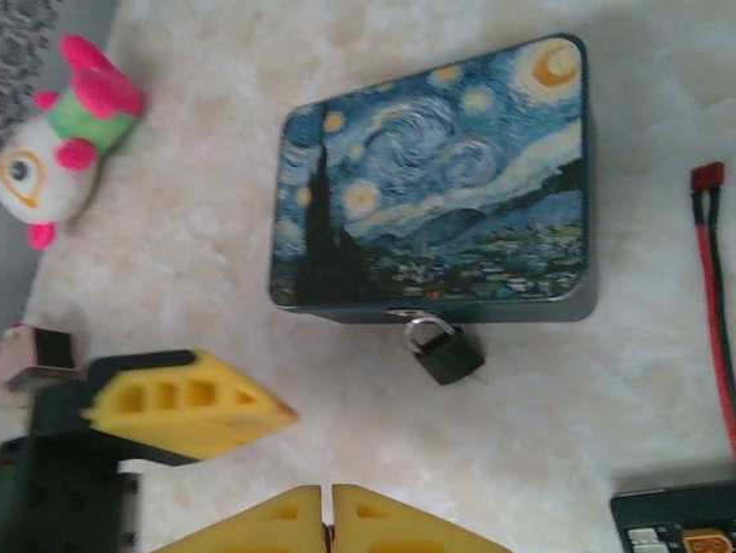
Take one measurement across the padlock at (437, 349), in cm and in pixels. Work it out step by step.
Actual size ≈ 2.9 cm
Endpoints: (421, 363), (460, 331)
Size in pixels = sqrt((460 - 421)^2 + (363 - 331)^2) = 50 px
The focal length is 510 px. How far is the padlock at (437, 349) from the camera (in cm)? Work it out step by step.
Depth = focal length * actual size / size in pixels = 510 * 2.9 / 50 = 29.6 cm
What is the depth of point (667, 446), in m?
0.252
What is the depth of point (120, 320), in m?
0.503
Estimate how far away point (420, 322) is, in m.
0.290
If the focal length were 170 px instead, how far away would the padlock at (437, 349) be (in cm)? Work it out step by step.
Depth = focal length * actual size / size in pixels = 170 * 2.9 / 50 = 9.9 cm
